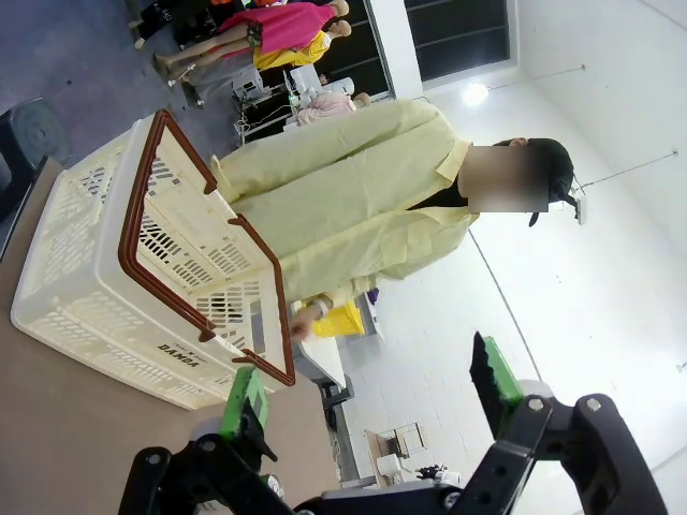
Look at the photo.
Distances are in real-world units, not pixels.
Q1. What distance separates the spot at (587,337) from the spot at (346,126)?
A1. Roughly 4.47 m in a straight line.

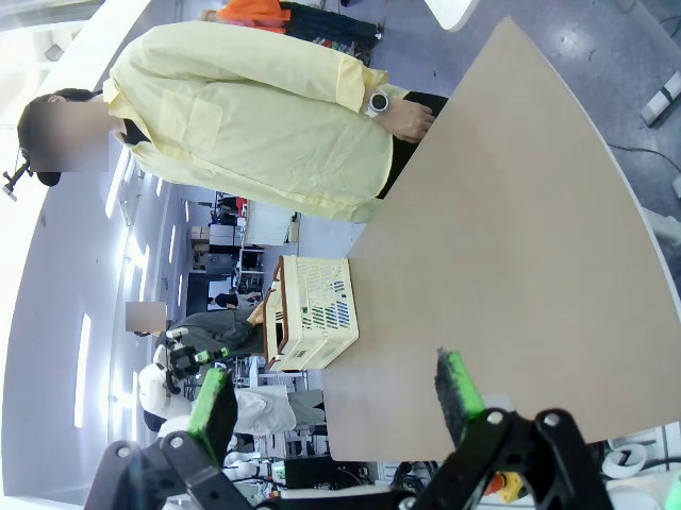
Q2. What distance separates the spot at (528,219) from the spot at (180,256)?
A2. Roughly 5.15 m in a straight line.

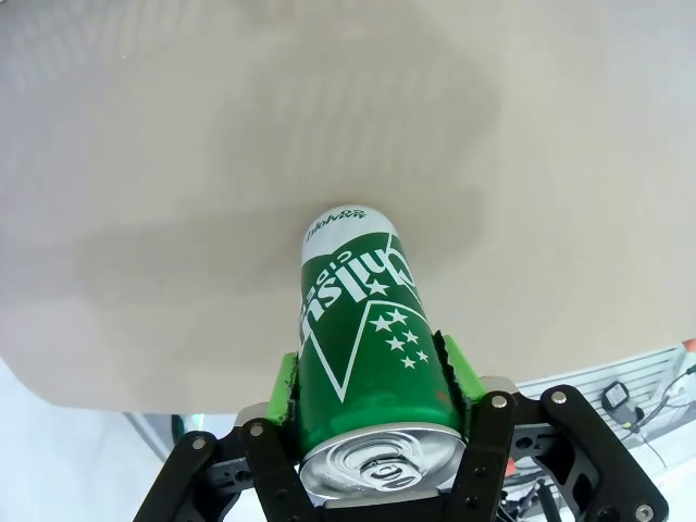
Q3. What distance separates the spot at (484,154) from the spot at (395,397)?
A3. Roughly 0.15 m in a straight line.

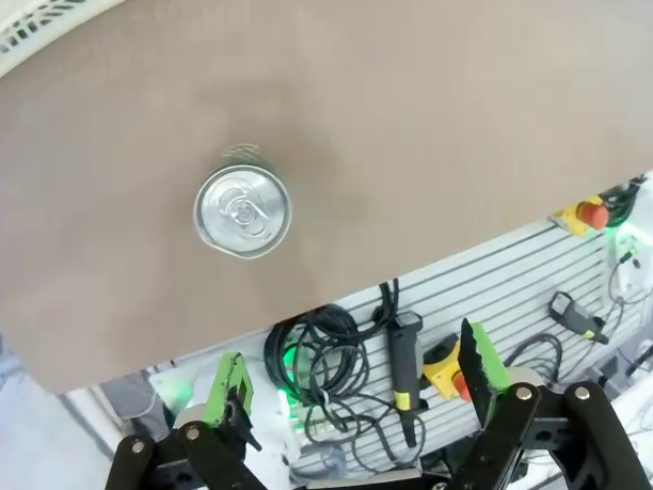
Q4. What distance separates the spot at (378,318) from the spot at (124,205)?
A4. Roughly 0.38 m in a straight line.

